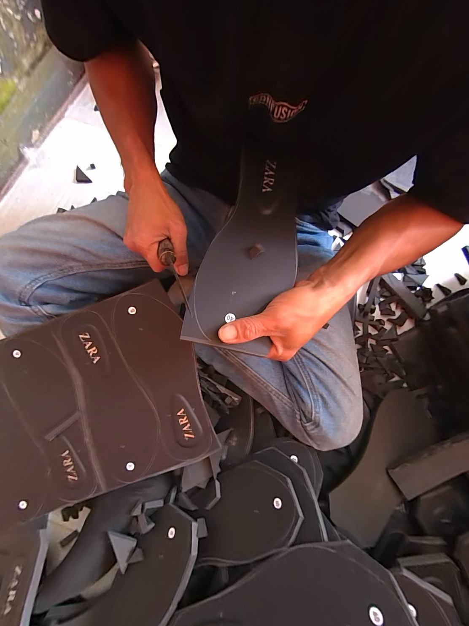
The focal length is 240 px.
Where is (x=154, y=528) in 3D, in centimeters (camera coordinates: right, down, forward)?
(-11.4, 30.9, 34.8)

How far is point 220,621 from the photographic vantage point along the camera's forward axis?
266 mm

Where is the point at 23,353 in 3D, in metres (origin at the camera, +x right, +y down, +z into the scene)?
(-0.305, 0.058, 0.350)

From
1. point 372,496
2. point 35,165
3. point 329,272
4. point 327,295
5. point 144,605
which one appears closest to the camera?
point 327,295

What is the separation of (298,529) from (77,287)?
44.3cm

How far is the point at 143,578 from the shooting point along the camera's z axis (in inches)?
12.44

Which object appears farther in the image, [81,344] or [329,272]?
[81,344]

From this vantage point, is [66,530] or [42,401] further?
[66,530]

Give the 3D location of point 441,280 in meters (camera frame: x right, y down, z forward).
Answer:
(0.491, -0.076, 0.575)

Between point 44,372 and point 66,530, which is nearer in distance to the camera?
point 44,372

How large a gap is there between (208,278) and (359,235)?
0.184m

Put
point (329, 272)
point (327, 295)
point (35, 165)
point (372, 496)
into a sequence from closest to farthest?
point (327, 295), point (329, 272), point (372, 496), point (35, 165)

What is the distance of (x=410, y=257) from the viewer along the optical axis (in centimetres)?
28.3

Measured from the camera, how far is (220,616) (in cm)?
26.9

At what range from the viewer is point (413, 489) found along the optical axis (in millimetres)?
341

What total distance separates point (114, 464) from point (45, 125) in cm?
79.8

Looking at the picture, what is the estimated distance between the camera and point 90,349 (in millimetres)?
345

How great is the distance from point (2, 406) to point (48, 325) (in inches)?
5.75

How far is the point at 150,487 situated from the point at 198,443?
107 millimetres

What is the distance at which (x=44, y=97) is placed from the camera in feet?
1.998

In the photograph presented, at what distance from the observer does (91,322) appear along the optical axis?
343 mm

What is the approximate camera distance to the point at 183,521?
336mm

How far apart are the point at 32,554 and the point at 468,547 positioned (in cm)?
59.3
